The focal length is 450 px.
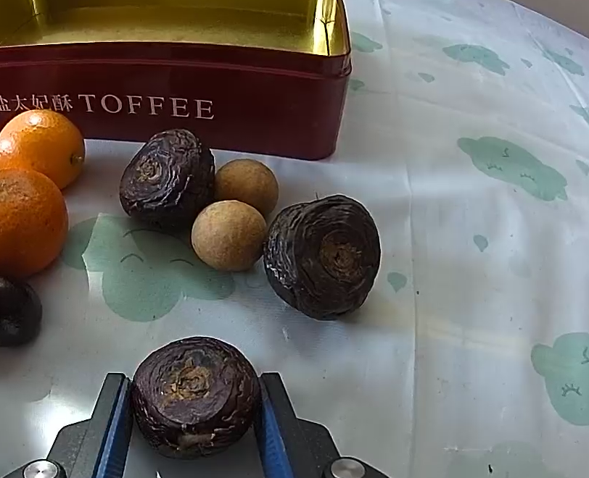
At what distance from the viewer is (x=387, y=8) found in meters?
0.364

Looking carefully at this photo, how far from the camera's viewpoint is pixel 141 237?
15.9cm

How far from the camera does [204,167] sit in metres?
0.153

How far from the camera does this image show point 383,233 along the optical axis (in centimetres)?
17.8

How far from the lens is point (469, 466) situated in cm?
12.1

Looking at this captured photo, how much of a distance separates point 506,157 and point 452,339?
13.2 centimetres

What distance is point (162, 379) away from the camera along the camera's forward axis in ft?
0.345

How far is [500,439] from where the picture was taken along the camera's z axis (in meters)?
0.129

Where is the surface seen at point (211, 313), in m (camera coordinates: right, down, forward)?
(-0.027, 0.024, 0.144)

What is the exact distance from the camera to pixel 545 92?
1.020 ft

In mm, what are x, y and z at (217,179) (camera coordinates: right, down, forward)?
(-27, -21, 159)

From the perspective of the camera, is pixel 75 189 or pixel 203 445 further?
pixel 75 189

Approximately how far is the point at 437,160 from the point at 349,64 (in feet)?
0.232

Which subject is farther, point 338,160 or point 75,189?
point 338,160

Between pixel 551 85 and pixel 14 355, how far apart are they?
418 millimetres

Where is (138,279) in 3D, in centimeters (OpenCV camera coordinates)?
(-5.4, 1.4, 14.8)

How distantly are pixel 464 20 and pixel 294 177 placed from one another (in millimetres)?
323

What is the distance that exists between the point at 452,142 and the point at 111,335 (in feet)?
0.641

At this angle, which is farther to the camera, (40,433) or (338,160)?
(338,160)

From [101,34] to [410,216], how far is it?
242mm

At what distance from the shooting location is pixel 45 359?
122 millimetres

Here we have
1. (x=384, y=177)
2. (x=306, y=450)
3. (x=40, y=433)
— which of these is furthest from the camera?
(x=384, y=177)

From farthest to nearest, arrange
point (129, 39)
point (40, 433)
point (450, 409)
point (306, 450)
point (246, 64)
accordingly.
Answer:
point (129, 39), point (246, 64), point (450, 409), point (40, 433), point (306, 450)
